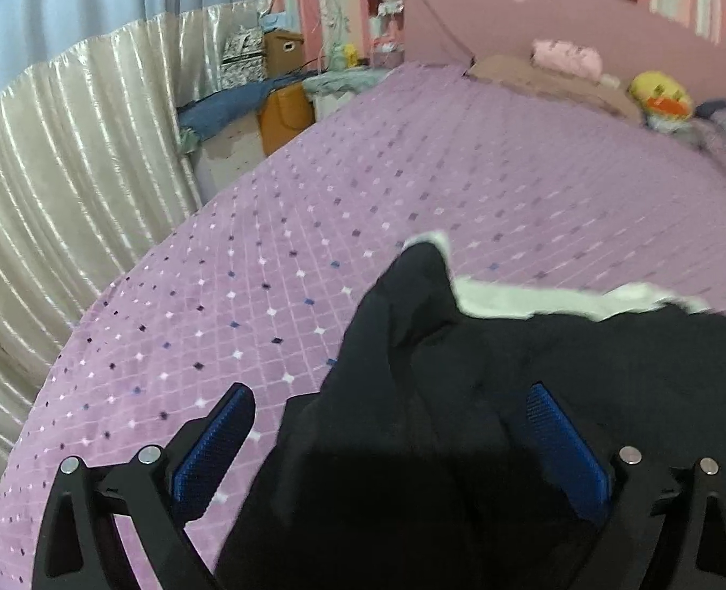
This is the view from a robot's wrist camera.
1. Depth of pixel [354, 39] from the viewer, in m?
about 1.399 m
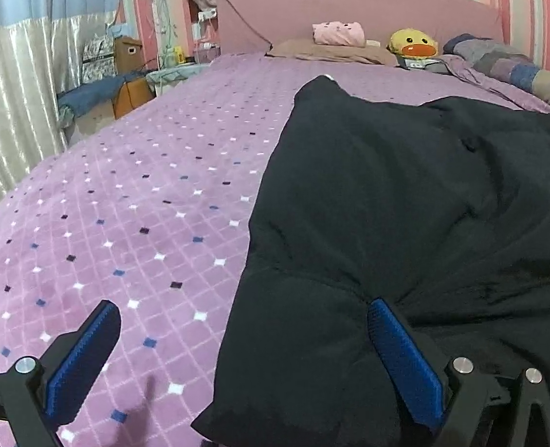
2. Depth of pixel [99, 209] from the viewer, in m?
about 0.280 m
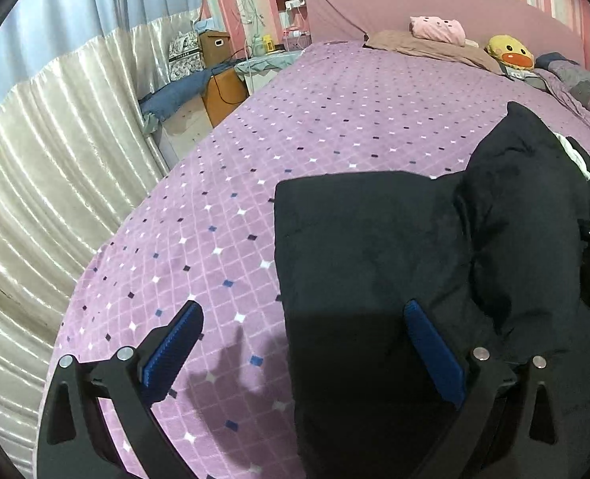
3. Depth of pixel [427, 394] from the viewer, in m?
about 0.096 m
